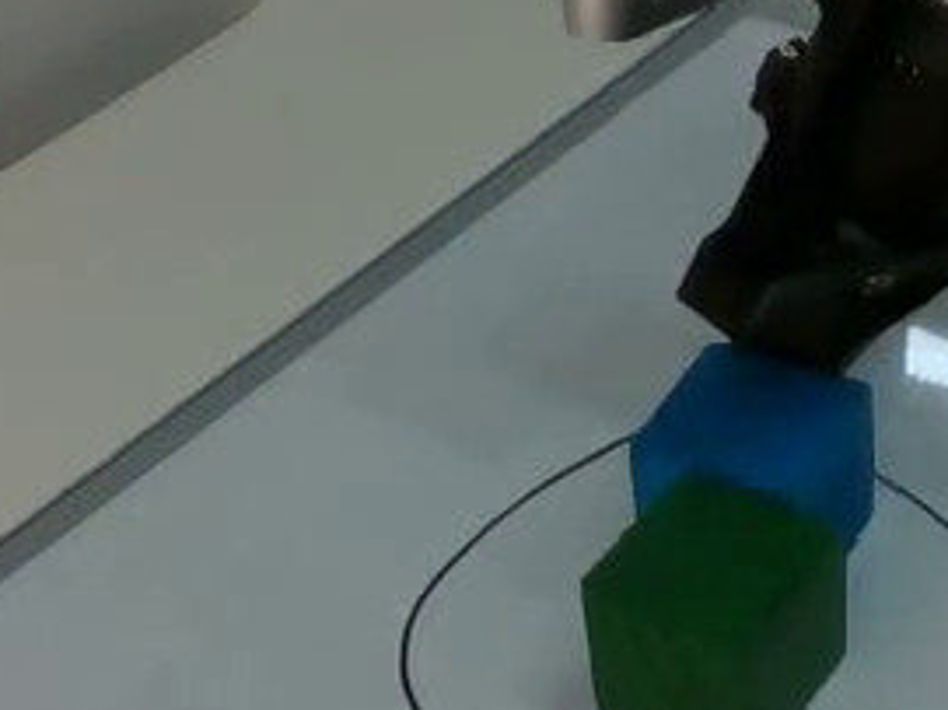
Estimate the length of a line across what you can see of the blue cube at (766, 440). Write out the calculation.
True size ≈ 6.2 cm
Edges: (649, 423), (874, 457)
Apparent size = √((874 − 649)² + (457 − 423)²) = 228 px
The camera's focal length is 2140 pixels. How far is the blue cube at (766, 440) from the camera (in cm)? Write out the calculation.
Depth = focal length × true size ÷ apparent size = 2140 × 6.2 ÷ 228 = 58.2 cm
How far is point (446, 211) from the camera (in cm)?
75.3
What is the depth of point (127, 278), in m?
0.760
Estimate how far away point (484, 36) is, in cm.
85.2
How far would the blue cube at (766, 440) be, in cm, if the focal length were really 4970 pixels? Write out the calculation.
Depth = focal length × true size ÷ apparent size = 4970 × 6.2 ÷ 228 = 135.1 cm
